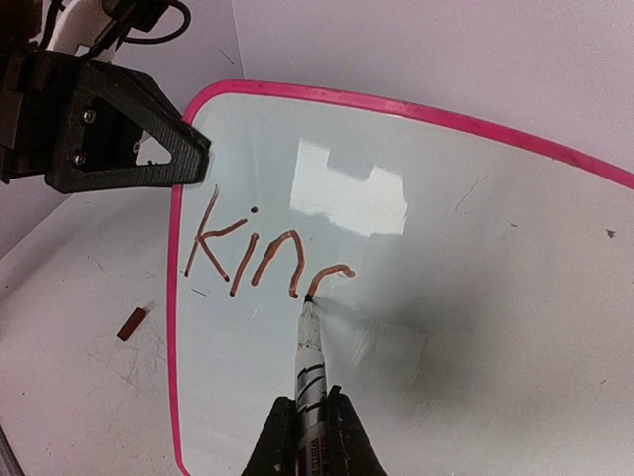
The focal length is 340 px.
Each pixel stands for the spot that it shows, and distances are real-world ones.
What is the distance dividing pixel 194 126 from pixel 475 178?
0.119 metres

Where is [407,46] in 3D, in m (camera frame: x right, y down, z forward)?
(0.158, -0.307, 0.472)

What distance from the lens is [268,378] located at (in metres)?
0.161

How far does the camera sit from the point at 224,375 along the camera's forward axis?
17.0 centimetres

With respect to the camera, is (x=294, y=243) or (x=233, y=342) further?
(x=233, y=342)

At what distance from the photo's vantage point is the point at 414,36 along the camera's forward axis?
1.482 ft

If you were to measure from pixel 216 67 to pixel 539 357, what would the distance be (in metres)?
0.792

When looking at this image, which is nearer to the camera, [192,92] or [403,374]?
[403,374]

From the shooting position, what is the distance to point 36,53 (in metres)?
0.105

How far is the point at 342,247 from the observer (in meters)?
0.134

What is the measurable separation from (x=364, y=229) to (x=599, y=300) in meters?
0.105

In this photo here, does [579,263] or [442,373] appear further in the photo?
[442,373]

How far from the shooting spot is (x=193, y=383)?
180 mm

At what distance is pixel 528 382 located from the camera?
119 mm

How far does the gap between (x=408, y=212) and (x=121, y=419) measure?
1.080 ft

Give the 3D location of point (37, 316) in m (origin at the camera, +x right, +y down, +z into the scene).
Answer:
(-0.365, 0.105, 0.350)

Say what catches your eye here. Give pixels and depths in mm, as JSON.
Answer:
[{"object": "marker", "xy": [308, 357], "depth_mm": 108}]

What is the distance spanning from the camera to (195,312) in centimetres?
16.6
